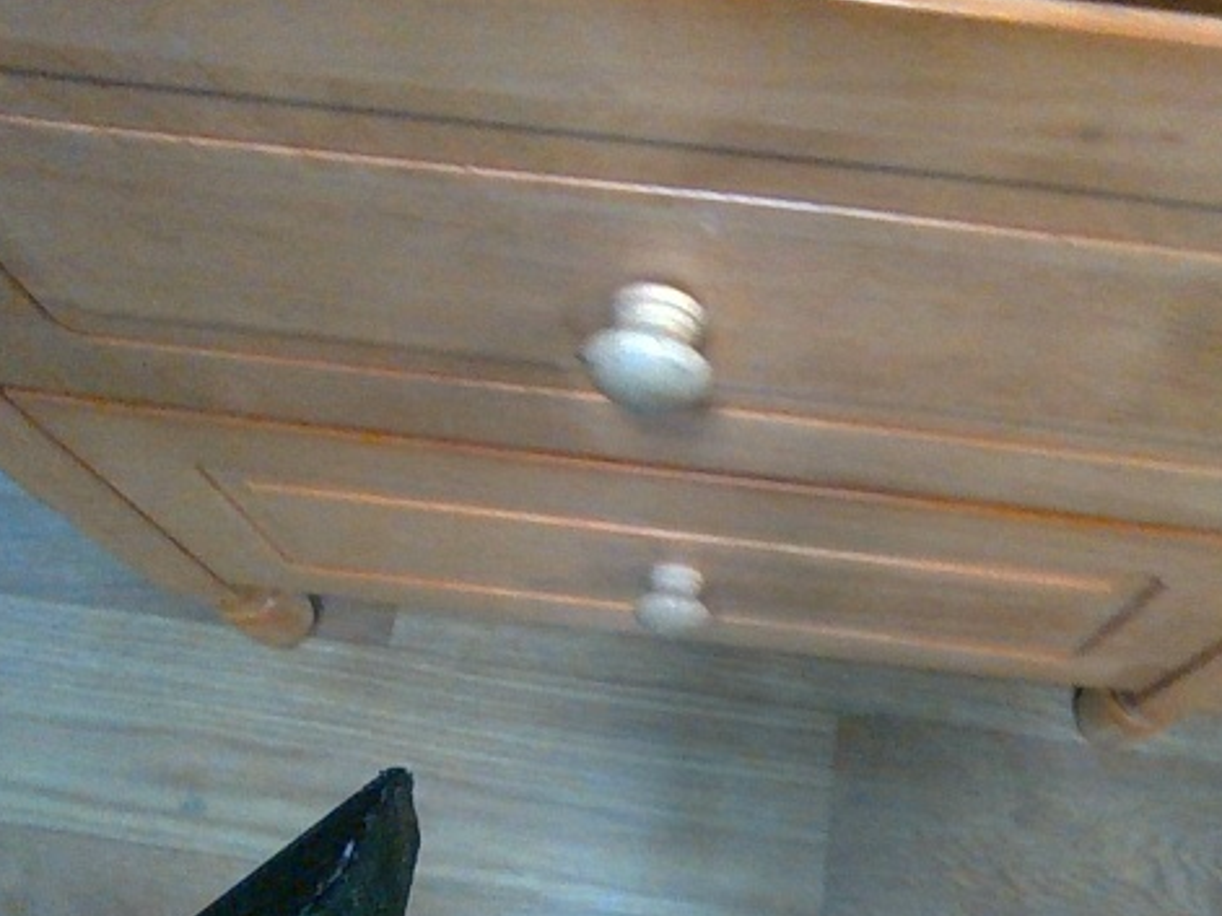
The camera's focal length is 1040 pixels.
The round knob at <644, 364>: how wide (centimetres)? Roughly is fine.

2 centimetres

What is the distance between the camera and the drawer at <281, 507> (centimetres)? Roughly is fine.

33 centimetres

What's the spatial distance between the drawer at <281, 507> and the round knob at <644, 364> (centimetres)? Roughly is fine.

19 centimetres

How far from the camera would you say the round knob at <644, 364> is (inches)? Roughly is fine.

8 inches

